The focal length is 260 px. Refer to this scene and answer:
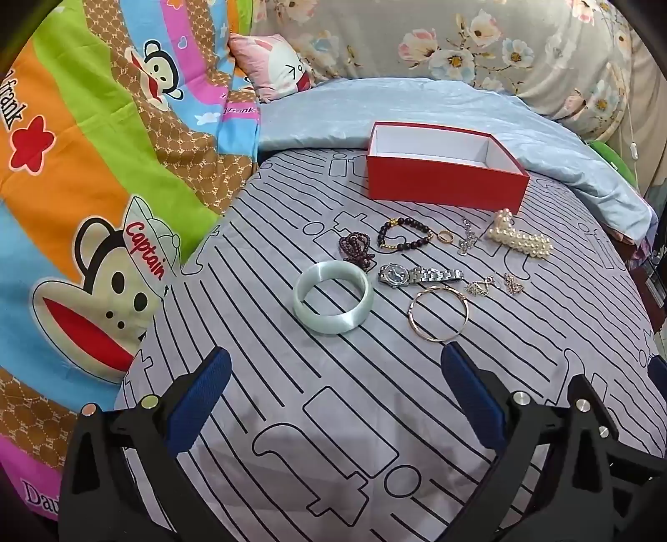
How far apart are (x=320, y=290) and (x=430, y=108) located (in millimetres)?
673

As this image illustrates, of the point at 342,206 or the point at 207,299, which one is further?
the point at 342,206

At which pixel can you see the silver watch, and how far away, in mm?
[419, 274], 244 mm

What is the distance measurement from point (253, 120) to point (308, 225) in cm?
40.7

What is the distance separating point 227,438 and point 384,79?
1.28m

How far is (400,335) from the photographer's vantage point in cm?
20.8

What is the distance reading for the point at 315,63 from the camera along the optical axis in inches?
36.37

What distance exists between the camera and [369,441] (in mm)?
151

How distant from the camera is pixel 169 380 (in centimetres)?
18.6

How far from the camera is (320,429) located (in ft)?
0.53

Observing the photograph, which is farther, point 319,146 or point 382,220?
point 319,146

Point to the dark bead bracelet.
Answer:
(404, 235)

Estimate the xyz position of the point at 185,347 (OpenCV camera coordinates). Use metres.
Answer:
(-0.143, 0.074, 0.210)

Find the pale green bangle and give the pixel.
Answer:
[332,303]

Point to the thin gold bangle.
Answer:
(438,313)

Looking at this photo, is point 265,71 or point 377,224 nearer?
point 377,224

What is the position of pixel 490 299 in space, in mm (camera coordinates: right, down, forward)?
(155, 28, 220)

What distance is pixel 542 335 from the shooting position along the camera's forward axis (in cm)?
18.0

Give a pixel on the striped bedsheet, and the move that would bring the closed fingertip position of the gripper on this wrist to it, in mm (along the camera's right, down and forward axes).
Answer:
(375, 417), offset (30, 72, 33)

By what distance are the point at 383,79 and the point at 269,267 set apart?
1.11 m

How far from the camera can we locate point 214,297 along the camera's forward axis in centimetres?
24.9

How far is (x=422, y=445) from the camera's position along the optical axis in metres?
0.14

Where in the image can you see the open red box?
[446,166]
